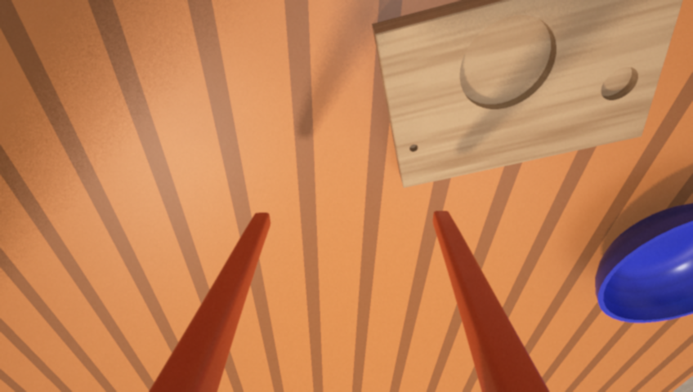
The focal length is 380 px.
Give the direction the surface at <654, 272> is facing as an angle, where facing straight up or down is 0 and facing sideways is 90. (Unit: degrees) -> around 25 degrees
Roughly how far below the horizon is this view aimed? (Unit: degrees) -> around 50 degrees
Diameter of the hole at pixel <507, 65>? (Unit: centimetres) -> around 4 cm
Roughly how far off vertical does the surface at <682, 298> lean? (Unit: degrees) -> around 27 degrees
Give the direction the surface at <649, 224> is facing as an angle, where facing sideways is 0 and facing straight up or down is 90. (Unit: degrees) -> around 31 degrees
